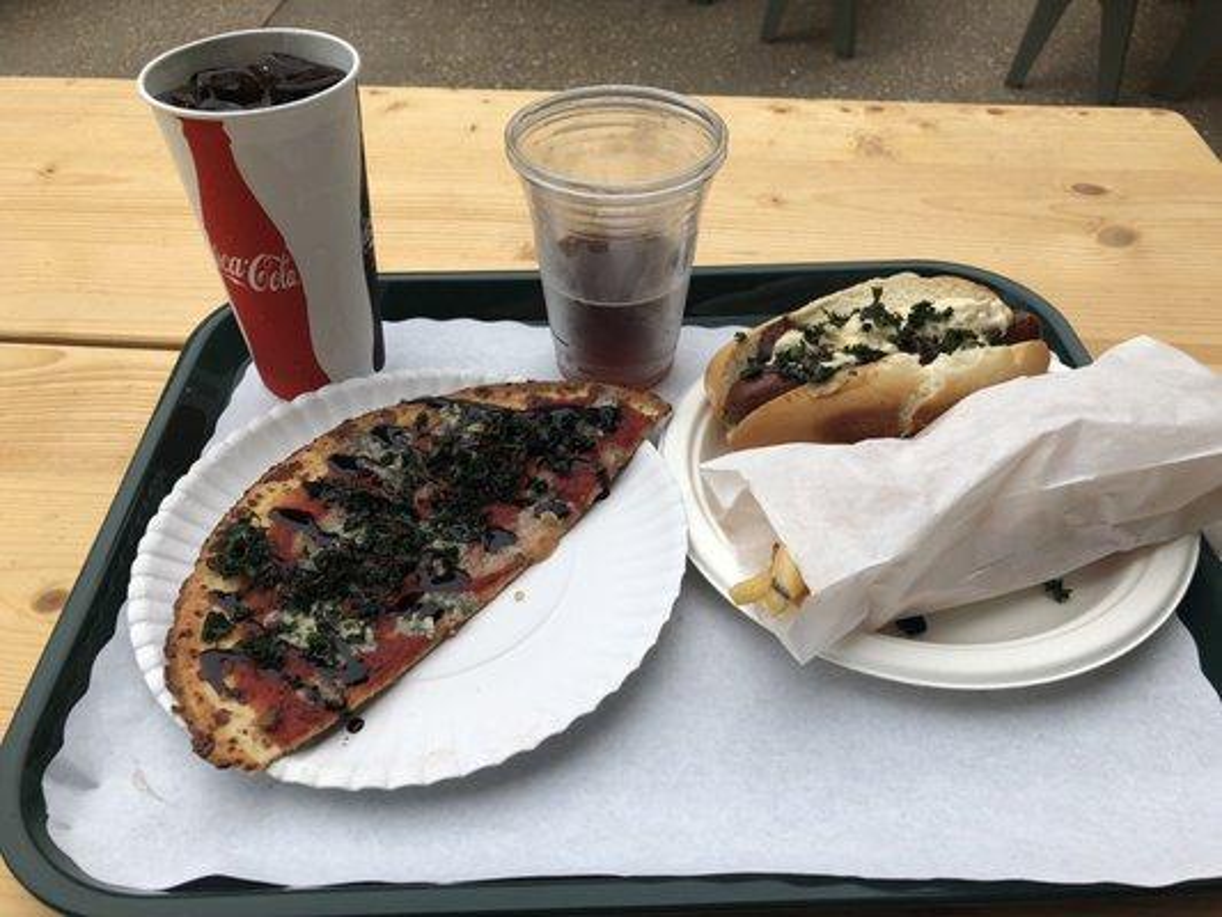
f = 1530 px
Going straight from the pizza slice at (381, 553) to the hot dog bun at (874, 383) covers 8.4 inches.
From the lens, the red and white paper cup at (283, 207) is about 24.3 inches away.
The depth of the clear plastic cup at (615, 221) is 25.6 inches.
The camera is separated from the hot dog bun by 24.9 inches.
